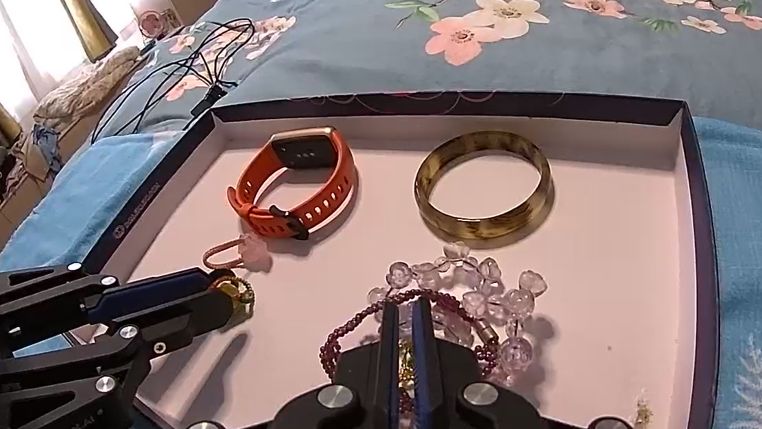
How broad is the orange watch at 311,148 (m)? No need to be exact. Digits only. 0.07
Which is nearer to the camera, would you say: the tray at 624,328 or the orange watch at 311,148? tray
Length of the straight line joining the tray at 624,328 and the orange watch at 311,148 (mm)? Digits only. 175
